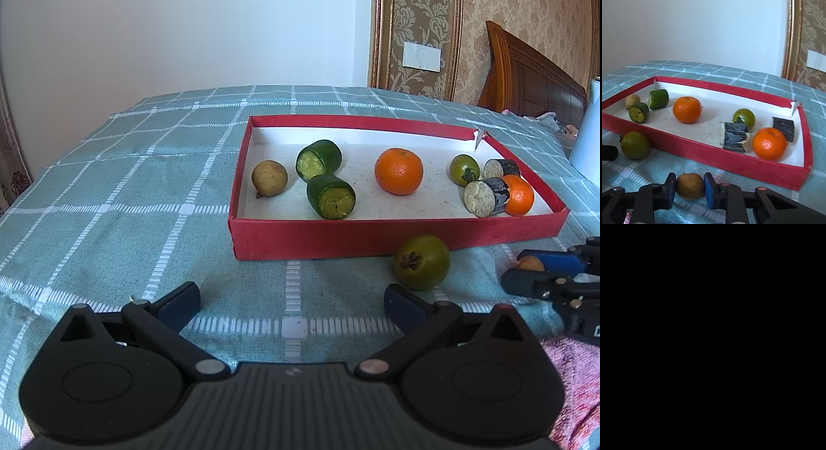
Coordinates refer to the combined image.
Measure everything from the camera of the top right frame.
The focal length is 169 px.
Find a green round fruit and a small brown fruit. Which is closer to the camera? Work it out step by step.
Green round fruit: at (744, 118), depth ≈ 22.5 cm
Small brown fruit: at (690, 186), depth ≈ 11.8 cm
Depths: 11.8 < 22.5
Closer to the camera: small brown fruit
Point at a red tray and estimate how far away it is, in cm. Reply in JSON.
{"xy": [714, 158], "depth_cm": 17.2}
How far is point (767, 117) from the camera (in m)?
0.27
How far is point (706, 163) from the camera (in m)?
0.18
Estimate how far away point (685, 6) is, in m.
0.69
